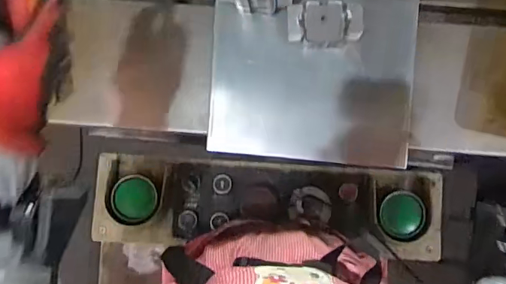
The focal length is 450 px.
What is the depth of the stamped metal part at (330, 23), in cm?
55.9
